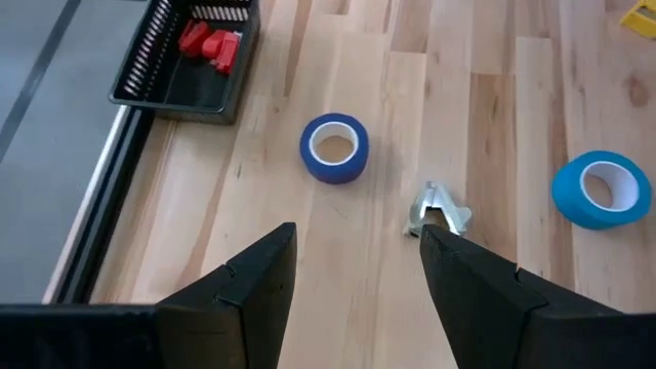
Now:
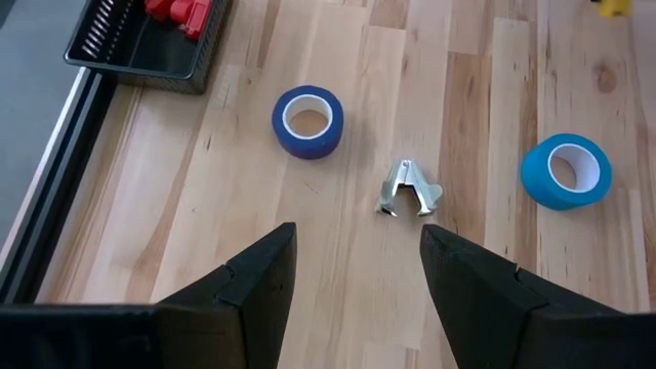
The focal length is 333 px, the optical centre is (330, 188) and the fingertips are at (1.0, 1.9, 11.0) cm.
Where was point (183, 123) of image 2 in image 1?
[216, 152]
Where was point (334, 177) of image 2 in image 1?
[362, 202]
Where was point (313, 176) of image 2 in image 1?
[341, 201]
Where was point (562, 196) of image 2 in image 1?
[598, 215]
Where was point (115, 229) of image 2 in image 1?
[154, 252]
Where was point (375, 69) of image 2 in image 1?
[398, 93]
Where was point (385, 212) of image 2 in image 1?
[414, 236]
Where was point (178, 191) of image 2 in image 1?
[212, 217]
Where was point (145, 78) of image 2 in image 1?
[179, 112]
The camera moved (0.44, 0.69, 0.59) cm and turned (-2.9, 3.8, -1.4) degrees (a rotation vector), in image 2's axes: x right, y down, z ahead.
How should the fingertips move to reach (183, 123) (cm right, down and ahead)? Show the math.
In image 1: (216, 152)
Lens distortion: small
With the camera's turn undone = (216, 152) rotated by (2.9, -3.8, 1.4) degrees = (191, 131)
Shift in x = 191 − 183 = 8 px, too small to triangulate
Estimated depth ≈ 31.6 cm
Right of the camera = (x − centre x) × depth / focal length = (183 − 330) × 31.6 / 333 = -13.9 cm
Down from the camera = (y − centre y) × depth / focal length = (123 − 188) × 31.6 / 333 = -6.2 cm
From the fingertips = (right, down, depth) − fingertips = (-13.9, -6.2, 31.6) − (1.0, 1.9, 11.0) = (-14.9, -8.1, 20.6) cm
Would closing now pinch that exact spot? no
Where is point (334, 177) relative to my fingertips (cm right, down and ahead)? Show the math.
In image 1: (362, 202)
Lens distortion: small
With the camera's turn undone = (362, 202) rotated by (2.9, -3.8, 1.4) degrees = (340, 186)
Shift in y = 186 − 177 = 9 px, too small to triangulate
Estimated depth ≈ 30.0 cm
Right of the camera = (x − centre x) × depth / focal length = (334 − 330) × 30.0 / 333 = 0.4 cm
Down from the camera = (y − centre y) × depth / focal length = (177 − 188) × 30.0 / 333 = -1.0 cm
From the fingertips = (right, down, depth) − fingertips = (0.4, -1.0, 30.0) − (1.0, 1.9, 11.0) = (-0.6, -2.9, 19.0) cm
Would closing now pinch that exact spot? no
